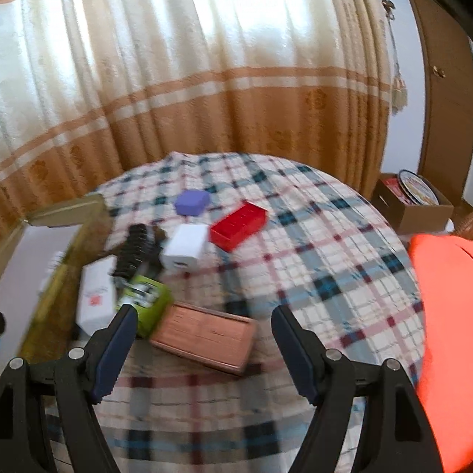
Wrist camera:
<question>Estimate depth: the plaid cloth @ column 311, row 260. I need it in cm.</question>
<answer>Its depth is about 20.1 cm.</answer>
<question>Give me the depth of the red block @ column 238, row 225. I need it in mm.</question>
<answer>The depth is 236 mm.</answer>
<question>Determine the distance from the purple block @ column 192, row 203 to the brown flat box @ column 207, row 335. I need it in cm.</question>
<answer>18.3 cm or so.</answer>
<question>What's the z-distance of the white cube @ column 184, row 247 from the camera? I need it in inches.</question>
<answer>It's 8.9 in away.</answer>
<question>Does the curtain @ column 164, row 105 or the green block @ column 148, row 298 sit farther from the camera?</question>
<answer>My answer is the curtain.</answer>
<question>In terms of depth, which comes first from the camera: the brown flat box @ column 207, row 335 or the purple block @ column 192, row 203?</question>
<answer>That's the brown flat box.</answer>
